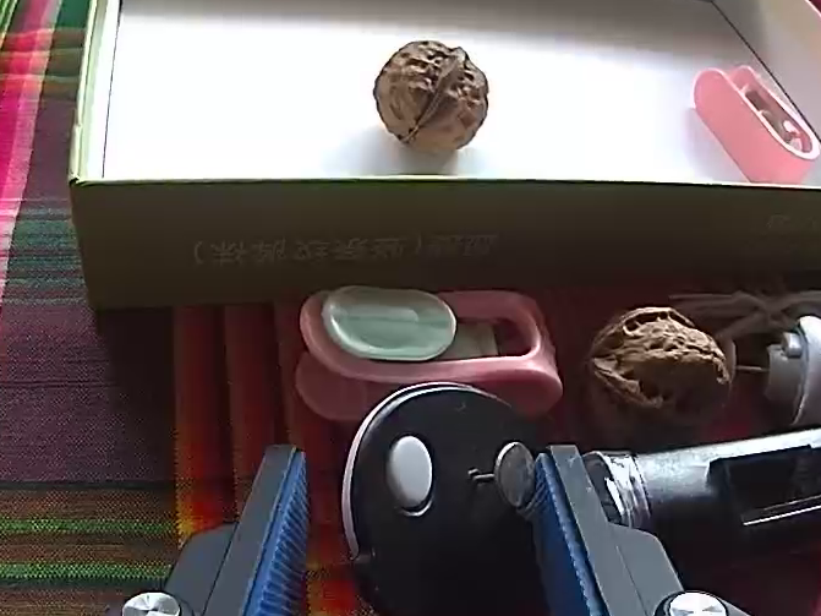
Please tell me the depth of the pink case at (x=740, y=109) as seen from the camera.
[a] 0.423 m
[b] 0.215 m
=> [b] 0.215 m
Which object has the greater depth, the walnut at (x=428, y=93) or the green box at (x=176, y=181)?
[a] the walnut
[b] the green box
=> [a] the walnut
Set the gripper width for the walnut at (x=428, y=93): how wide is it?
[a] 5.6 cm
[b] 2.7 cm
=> [b] 2.7 cm
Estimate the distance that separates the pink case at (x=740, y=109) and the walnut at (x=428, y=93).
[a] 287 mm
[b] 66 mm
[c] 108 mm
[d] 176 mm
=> [c] 108 mm
